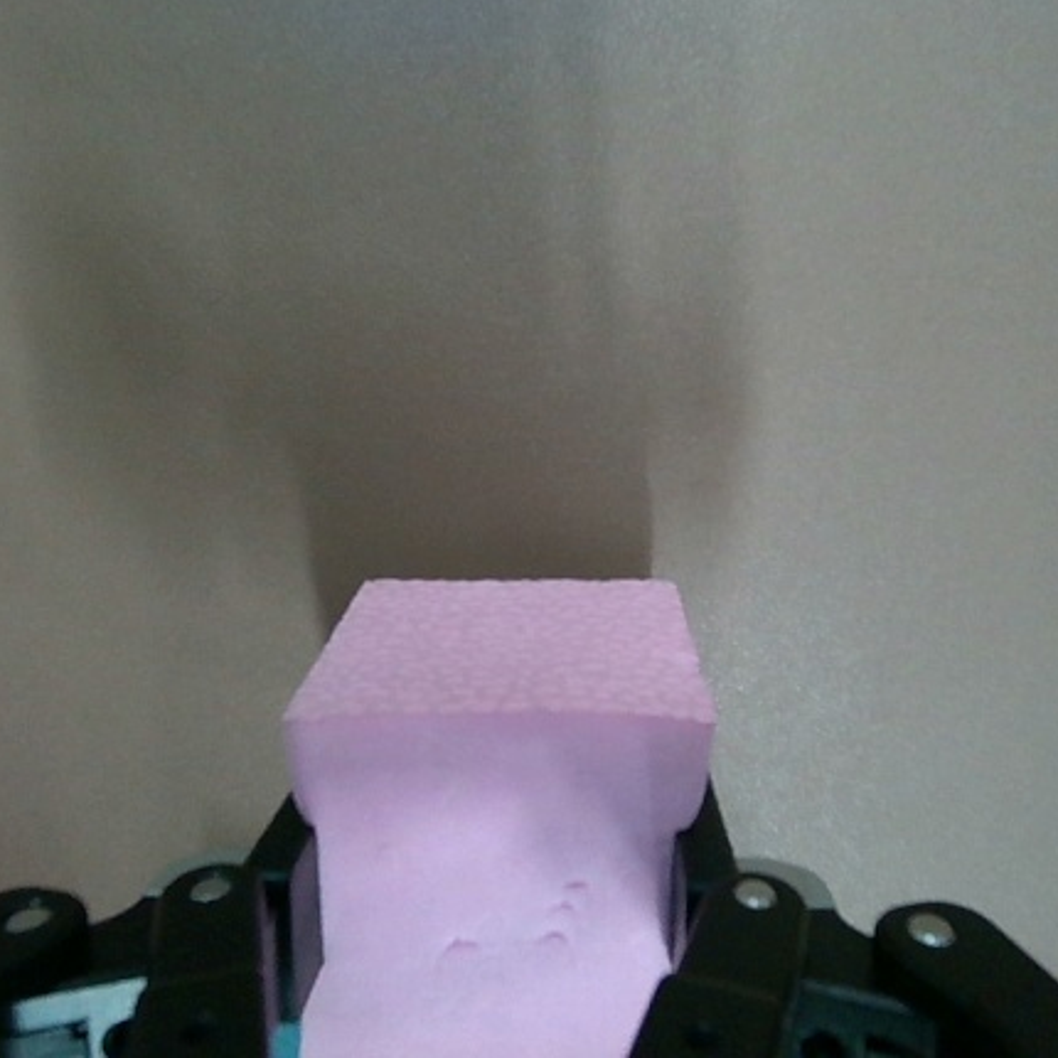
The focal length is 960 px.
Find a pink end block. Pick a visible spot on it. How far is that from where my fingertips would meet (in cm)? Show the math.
Where the fingertips would meet: at (508, 838), depth ≈ 16.4 cm
Pink end block: at (498, 739), depth ≈ 13.1 cm
Ahead = object depth - fingertip depth = 13.1 - 16.4 = -3.3 cm
Right of the fingertips ≈ 0.1 cm
Down from the fingertips ≈ -2.6 cm
Distance = sqrt(ahead^2 + right^2 + down^2) = sqrt((-3.3)^2 + 0.1^2 + (-2.6)^2) = 4.2 cm
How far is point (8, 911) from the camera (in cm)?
10.6
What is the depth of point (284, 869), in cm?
12.3
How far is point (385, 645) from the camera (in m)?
0.150
